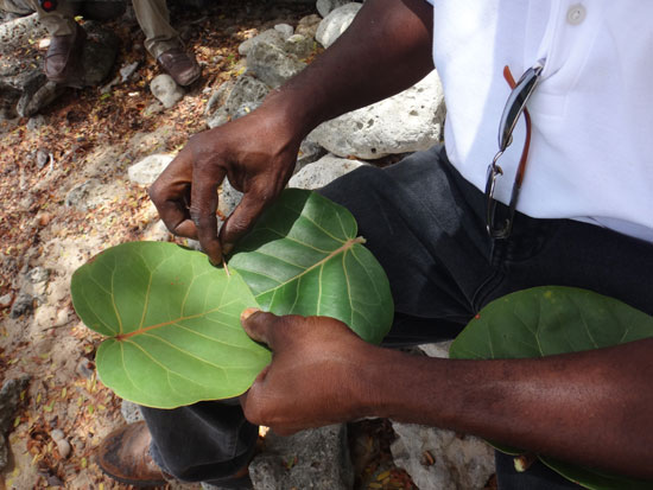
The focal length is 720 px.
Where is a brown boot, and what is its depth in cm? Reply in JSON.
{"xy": [130, 457], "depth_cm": 91.2}
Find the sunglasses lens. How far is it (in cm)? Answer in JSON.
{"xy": [517, 106], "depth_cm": 51.8}
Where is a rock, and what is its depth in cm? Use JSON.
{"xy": [388, 123], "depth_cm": 103.7}
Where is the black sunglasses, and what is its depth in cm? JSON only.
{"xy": [505, 140], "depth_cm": 53.4}
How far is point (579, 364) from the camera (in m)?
0.484
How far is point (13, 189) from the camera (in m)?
1.419
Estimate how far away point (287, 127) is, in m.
0.647
